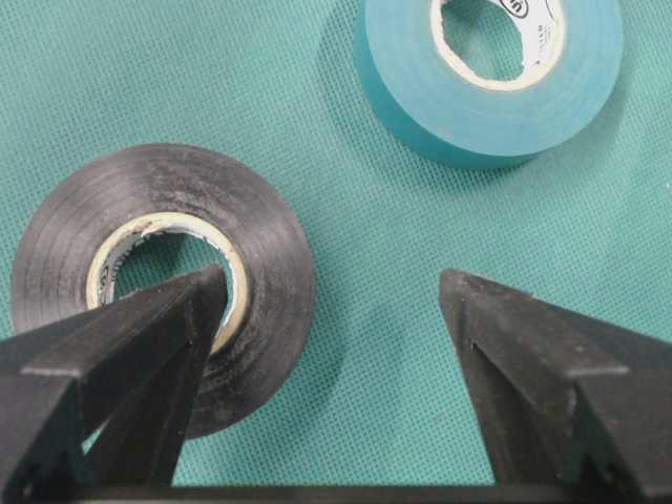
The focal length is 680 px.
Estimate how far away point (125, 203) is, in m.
0.158
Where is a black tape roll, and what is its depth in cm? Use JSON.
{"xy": [268, 263], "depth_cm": 16.3}
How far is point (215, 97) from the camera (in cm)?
18.0
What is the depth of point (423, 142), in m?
0.176
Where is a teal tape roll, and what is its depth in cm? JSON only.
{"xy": [473, 131], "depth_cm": 17.1}
